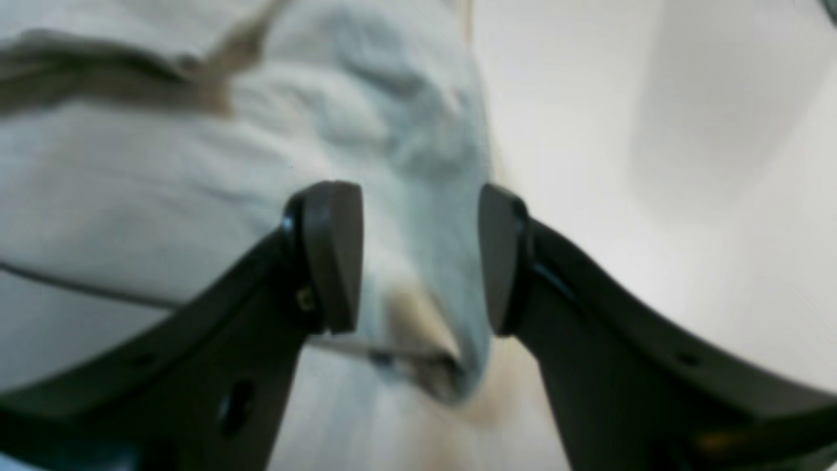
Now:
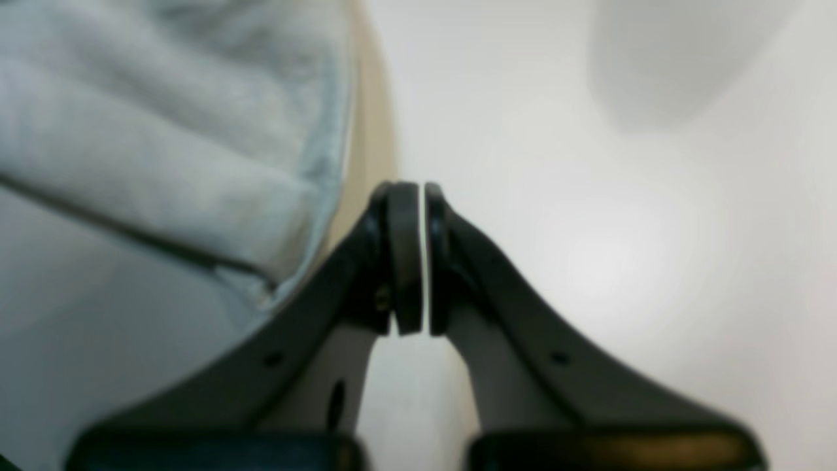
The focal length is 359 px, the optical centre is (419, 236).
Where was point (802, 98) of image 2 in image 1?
[811, 195]
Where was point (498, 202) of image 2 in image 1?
hidden
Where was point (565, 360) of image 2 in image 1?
on the gripper
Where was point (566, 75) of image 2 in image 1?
[603, 195]
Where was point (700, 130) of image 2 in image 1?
[725, 234]
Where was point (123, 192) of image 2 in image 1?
hidden
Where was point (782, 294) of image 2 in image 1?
[816, 380]
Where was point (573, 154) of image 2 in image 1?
[615, 265]
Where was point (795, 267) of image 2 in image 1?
[825, 353]
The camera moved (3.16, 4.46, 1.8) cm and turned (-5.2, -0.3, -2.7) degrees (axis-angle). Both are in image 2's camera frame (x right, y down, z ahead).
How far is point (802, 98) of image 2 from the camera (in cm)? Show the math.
Match in image 1: (811, 195)
Lens distortion: too large to triangulate
Depth ≈ 19.8 cm
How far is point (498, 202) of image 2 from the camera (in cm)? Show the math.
Match in image 1: hidden, so can't triangulate
Depth ≈ 17.4 cm
